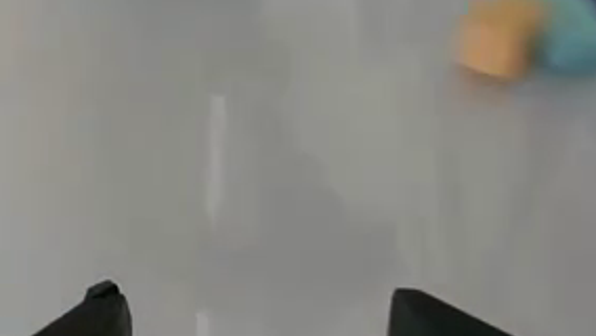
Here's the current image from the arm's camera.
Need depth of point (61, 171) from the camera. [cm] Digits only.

35.1

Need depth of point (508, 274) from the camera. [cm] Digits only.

30.6

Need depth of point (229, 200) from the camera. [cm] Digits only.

33.5

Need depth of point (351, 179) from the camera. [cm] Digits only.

33.8

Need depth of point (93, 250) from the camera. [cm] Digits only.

32.2

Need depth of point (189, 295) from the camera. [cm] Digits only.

30.6

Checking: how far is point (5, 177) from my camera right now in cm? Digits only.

35.0

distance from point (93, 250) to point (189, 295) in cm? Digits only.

5.6

